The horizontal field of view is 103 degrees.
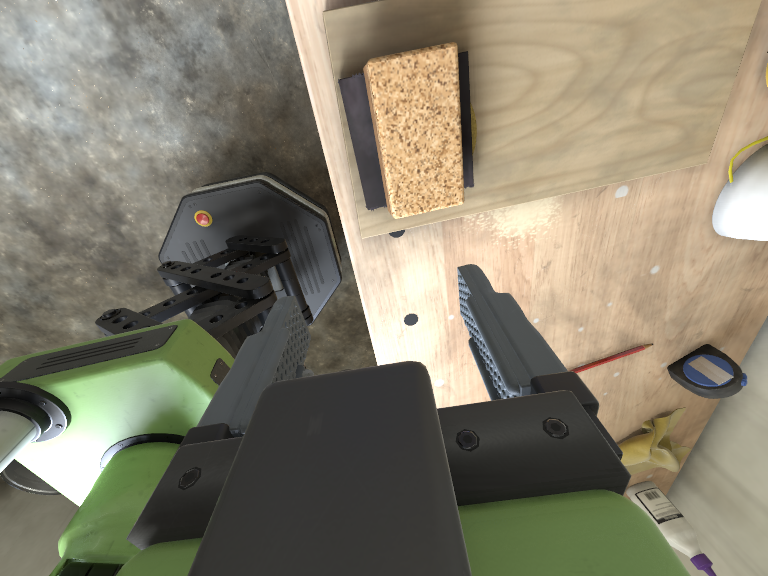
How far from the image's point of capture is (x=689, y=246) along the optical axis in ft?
1.286

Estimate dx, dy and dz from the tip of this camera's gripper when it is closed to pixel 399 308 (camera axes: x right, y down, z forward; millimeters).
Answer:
(21, 17, 214)

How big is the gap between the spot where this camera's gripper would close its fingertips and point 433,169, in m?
0.135

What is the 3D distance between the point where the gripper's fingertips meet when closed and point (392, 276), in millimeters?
193

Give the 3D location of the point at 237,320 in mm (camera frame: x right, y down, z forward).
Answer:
(-263, 58, 547)

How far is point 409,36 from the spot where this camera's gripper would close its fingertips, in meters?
0.214

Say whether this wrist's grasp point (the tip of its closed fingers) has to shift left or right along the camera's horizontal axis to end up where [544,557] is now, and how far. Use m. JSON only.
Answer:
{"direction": "right", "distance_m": 0.026}

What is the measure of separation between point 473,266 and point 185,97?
1.185m

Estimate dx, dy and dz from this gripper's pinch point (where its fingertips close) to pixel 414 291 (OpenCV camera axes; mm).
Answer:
(39, -4, 205)

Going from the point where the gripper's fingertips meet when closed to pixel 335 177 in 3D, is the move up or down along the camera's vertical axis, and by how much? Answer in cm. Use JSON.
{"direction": "up", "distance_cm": 11.3}

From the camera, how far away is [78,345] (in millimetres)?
385

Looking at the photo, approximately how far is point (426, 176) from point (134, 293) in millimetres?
1422

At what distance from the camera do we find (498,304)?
115mm

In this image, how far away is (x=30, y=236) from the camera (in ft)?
3.487

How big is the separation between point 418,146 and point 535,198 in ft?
0.501

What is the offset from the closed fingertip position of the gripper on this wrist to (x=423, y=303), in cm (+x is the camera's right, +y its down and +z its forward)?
(5.1, 1.1, 21.6)

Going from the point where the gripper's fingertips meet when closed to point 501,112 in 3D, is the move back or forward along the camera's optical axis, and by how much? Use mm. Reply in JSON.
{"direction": "forward", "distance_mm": 109}

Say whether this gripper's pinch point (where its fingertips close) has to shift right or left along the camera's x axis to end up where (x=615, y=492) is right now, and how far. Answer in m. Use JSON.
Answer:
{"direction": "right", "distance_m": 0.044}

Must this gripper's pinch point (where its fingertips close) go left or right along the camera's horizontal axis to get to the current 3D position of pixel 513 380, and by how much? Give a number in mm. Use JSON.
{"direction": "right", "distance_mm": 39}

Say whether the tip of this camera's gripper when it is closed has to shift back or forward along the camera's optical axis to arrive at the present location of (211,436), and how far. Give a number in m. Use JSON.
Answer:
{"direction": "back", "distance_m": 0.072}
